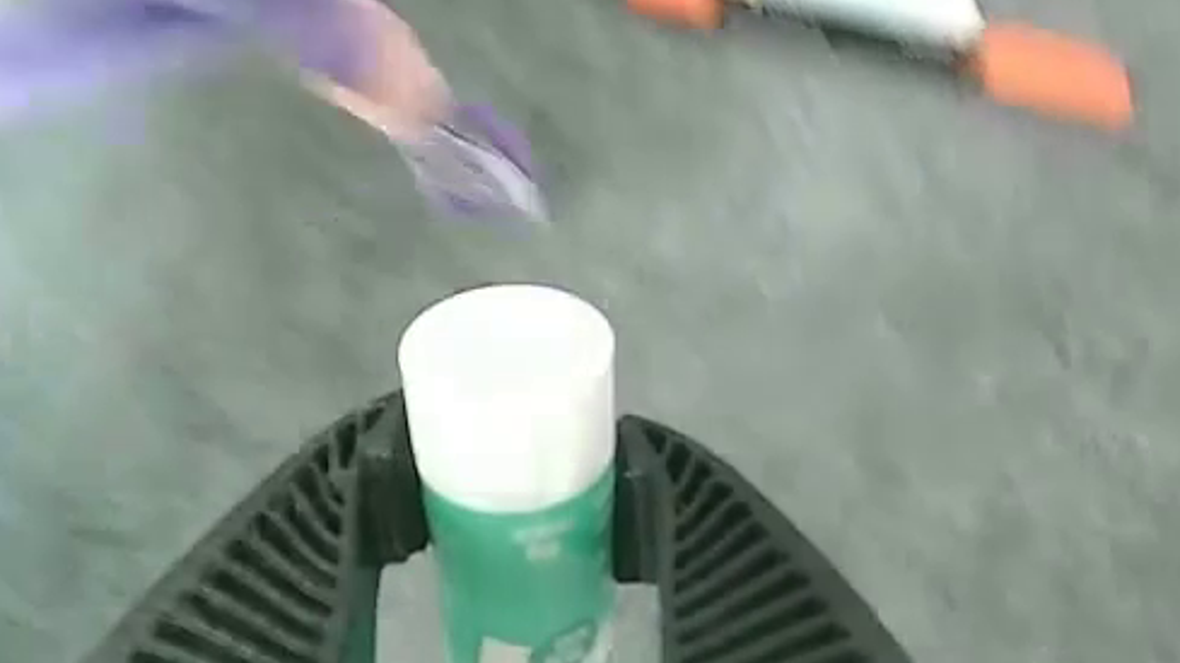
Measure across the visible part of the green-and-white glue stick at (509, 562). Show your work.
Actual size ~ 2.0 cm
Endpoints: (439, 565), (612, 560)
Size in pixels = sqrt((612 - 439)**2 + (565 - 560)**2) = 173 px
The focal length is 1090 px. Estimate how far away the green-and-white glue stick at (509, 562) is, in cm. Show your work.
Distance from the camera = focal length * actual size / size in pixels = 1090 * 2.0 / 173 = 12.6 cm
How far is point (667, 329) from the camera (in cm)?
29.3
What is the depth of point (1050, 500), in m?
0.292
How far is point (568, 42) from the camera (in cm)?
29.6
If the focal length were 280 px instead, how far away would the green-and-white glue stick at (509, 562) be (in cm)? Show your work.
Distance from the camera = focal length * actual size / size in pixels = 280 * 2.0 / 173 = 3.2 cm
